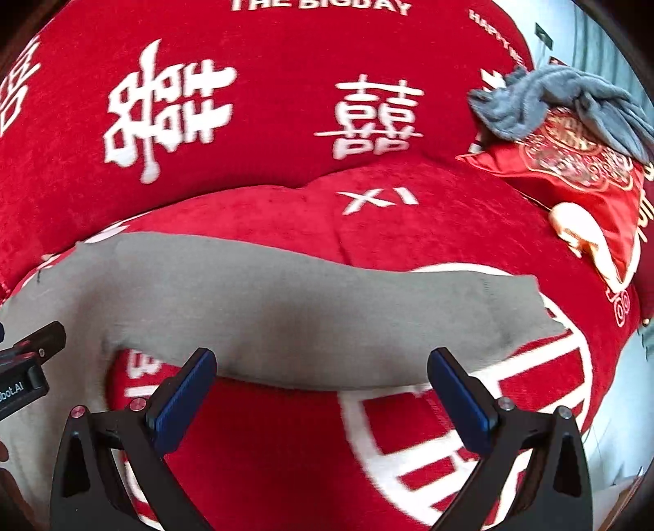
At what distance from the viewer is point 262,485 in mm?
105

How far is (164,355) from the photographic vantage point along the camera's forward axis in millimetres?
148

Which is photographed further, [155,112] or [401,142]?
[401,142]

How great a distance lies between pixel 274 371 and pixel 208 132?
30.2 cm

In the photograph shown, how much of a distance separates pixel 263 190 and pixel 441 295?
282 mm

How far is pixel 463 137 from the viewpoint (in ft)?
1.307

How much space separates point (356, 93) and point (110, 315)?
424mm

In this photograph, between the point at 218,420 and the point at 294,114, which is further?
the point at 294,114

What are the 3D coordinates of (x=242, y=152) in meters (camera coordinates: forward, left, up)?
(0.310, 0.111, 0.177)

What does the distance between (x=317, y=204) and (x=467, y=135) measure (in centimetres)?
37.3

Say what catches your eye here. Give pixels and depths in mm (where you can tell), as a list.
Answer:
- red cushion (588, 192)
- stitched cuff (514, 302): 182 mm
- long sleeve (409, 310): 196 mm

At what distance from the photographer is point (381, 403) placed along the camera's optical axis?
14.4cm

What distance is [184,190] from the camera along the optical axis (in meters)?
0.317

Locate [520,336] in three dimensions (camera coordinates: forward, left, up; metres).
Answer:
(0.159, -0.168, -0.049)

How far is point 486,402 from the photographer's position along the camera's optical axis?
63 millimetres

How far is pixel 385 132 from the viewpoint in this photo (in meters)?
0.356

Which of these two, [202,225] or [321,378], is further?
[202,225]

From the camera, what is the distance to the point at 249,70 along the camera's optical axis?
0.245 m
